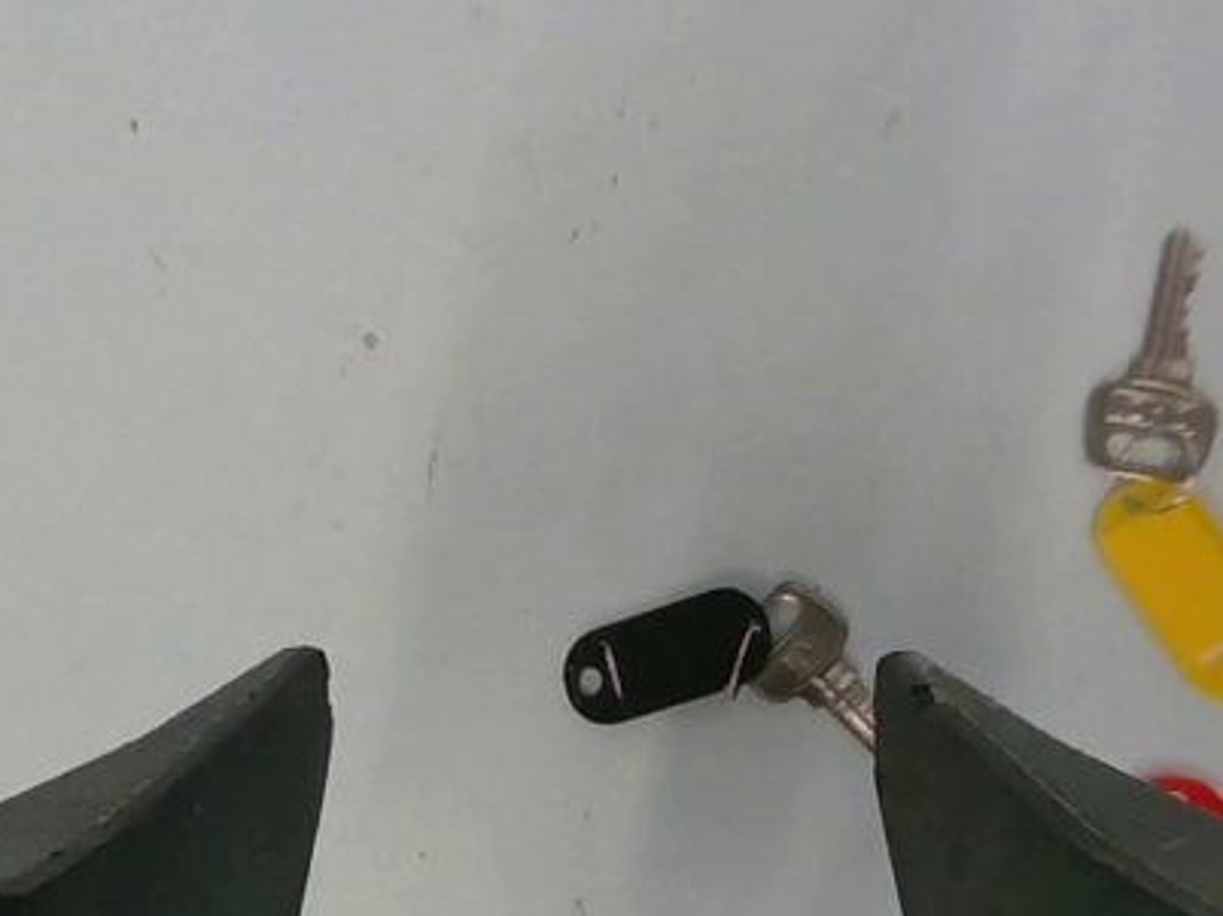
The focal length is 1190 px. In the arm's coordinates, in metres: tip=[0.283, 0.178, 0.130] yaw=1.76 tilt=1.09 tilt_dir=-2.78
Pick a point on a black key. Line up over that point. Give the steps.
Black key: pixel (692, 649)
Where the gripper would land: (764, 707)
Gap right in the image ≈ -0.015 m
Gap up in the image ≈ 0.013 m
Image right, in the arm's axes = (cos(yaw), sin(yaw)) = (cos(1.76), sin(1.76)) = (-0.188, 0.982)
Image up, in the arm's axes = (-sin(yaw), cos(yaw)) = (-0.982, -0.188)
Move = gap right × image right + gap up × image up = -0.015 × (-0.188, 0.982) + 0.013 × (-0.982, -0.188) = (-0.010, -0.017) m
Goal = tip + move = (0.283, 0.178) + (-0.010, -0.017) = (0.273, 0.161) m
Length of the move = √((-0.010)² + (-0.017)²) = 0.01972 m
Lined up already (within 0.02 m)? 0.01972 < 0.02, so yes
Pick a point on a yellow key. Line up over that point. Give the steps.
Yellow key: pixel (1172, 558)
Where the gripper would land: (764, 707)
Gap right in the image ≈ 0.083 m
Gap up in the image ≈ 0.029 m
Image right, in the arm's axes = (cos(yaw), sin(yaw)) = (cos(1.76), sin(1.76)) = (-0.188, 0.982)
Image up, in the arm's axes = (-sin(yaw), cos(yaw)) = (-0.982, -0.188)
Move = gap right × image right + gap up × image up = 0.083 × (-0.188, 0.982) + 0.029 × (-0.982, -0.188) = (-0.044, 0.076) m
Goal = tip + move = (0.283, 0.178) + (-0.044, 0.076) = (0.239, 0.254) m
Length of the move = √((-0.044)² + 0.076²) = 0.088 m
Lined up already (within 0.02 m)? 0.088 ≥ 0.02, so no
